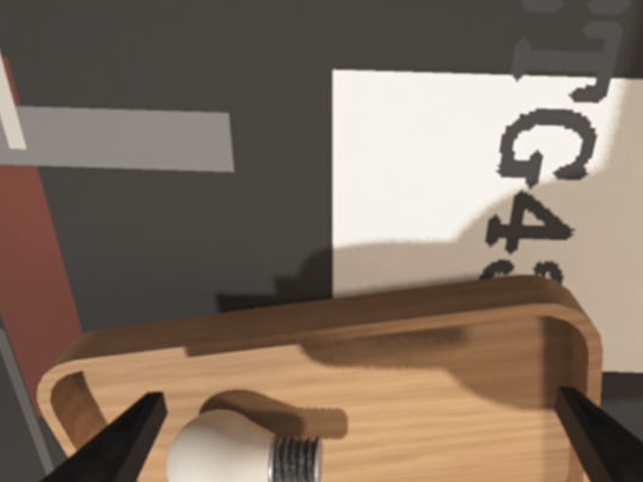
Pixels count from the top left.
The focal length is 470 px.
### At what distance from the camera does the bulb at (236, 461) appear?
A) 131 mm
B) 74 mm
A

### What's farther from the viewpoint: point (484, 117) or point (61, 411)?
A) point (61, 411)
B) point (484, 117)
A

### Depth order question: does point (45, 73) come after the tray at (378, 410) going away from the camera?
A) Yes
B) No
B

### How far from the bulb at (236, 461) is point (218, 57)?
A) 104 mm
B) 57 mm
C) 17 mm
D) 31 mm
A

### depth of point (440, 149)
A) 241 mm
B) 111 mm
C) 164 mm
B

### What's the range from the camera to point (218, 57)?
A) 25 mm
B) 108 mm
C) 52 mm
B

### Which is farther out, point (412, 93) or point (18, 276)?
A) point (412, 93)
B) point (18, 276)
B

